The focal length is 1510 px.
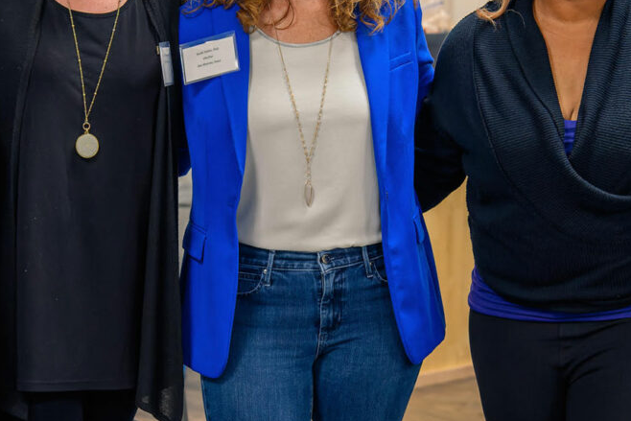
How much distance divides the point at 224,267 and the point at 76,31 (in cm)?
45

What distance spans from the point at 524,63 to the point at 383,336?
48cm

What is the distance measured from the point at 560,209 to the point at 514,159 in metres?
0.10

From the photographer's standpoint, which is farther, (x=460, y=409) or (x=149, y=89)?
(x=460, y=409)

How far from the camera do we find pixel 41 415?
2.44 meters

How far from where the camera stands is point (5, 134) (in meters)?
2.40

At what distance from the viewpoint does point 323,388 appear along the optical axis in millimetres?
2401

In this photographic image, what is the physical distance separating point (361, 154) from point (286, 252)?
193 millimetres

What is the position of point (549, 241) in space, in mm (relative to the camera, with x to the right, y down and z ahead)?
(355, 47, 2294)

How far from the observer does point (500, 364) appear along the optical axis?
7.77ft

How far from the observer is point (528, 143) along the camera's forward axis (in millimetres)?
2289

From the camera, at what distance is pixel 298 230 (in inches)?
92.4

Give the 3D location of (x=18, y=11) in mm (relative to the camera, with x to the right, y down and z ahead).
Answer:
(-470, -317, 2404)

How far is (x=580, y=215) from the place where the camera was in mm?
2279

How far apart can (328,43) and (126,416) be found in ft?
2.31

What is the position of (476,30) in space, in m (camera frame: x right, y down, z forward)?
(0.26, -0.29, 2.44)

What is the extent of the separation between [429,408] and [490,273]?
8.84 feet

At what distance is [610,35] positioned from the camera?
2334 millimetres

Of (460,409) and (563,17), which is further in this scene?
(460,409)

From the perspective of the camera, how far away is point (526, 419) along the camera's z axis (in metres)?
2.35

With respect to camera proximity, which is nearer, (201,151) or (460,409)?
(201,151)
